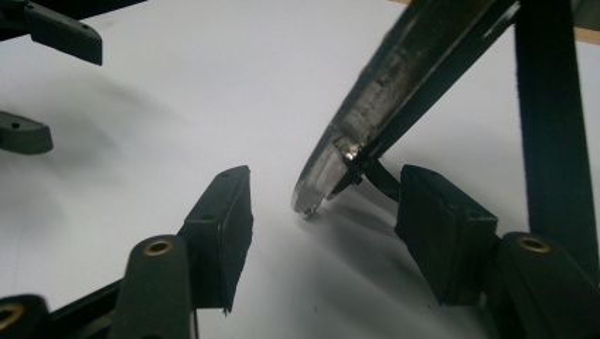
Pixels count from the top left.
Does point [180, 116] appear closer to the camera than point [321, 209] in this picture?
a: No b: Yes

a

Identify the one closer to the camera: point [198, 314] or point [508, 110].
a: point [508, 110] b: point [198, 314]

b

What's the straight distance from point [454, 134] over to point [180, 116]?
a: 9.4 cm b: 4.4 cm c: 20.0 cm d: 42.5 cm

c

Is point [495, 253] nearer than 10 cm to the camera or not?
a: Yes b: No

a

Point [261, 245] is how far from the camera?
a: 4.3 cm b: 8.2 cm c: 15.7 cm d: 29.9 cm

c

